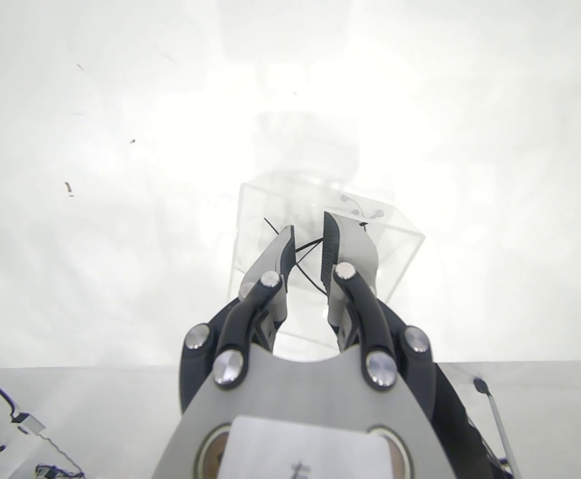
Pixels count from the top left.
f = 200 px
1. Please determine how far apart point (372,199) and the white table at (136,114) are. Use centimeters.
16.7 cm.
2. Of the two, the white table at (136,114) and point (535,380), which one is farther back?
Point (535,380).
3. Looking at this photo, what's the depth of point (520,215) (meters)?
0.132 m.
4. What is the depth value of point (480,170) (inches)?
4.9 in.
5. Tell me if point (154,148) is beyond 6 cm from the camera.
Yep.
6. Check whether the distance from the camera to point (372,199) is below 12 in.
Yep.
